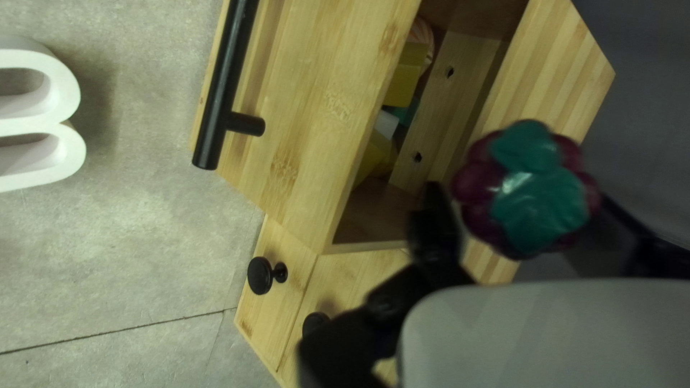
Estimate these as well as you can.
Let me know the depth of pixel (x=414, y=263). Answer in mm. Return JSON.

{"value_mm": 114}

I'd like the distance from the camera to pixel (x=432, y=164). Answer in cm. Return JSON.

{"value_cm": 33.5}

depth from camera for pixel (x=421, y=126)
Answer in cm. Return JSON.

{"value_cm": 34.3}

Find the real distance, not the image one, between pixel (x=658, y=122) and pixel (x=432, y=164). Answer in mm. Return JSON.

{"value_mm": 344}

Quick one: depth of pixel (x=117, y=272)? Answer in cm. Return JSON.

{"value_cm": 27.7}

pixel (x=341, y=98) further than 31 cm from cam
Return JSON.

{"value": false}

